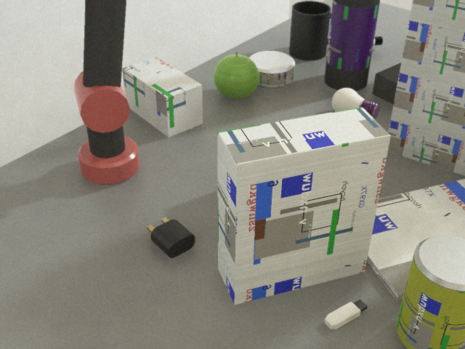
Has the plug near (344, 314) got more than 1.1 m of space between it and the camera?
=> No
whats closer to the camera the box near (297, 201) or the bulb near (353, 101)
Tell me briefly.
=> Should be the box.
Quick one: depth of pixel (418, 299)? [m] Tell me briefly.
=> Close to 0.588 m.
